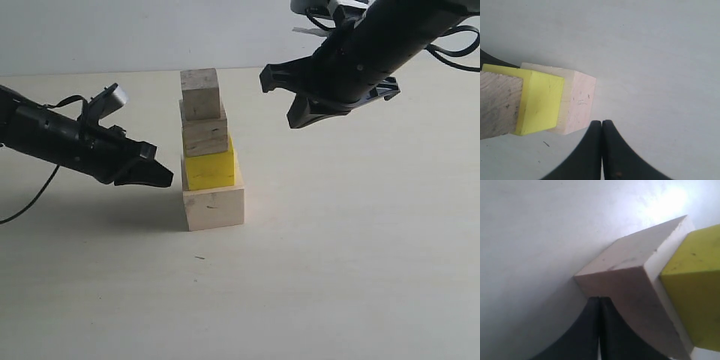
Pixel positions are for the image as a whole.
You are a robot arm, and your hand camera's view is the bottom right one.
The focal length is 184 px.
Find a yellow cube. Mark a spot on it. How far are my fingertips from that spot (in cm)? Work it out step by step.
Where the fingertips would meet: pixel (601, 310), depth ≈ 12.0 cm
Yellow cube: pixel (693, 293), depth ≈ 10.5 cm
Ahead = object depth - fingertip depth = 10.5 - 12.0 = -1.5 cm
Right of the fingertips ≈ 5.2 cm
Down from the fingertips ≈ -1.4 cm
Straight-line distance = √(ahead² + right² + down²) = √((-1.5)² + 5.2² + (-1.4)²) = 5.6 cm
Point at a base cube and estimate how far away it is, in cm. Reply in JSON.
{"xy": [630, 281], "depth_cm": 12.2}
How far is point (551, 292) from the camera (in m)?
0.156
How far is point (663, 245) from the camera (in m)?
0.124
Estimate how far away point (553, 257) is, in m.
0.162
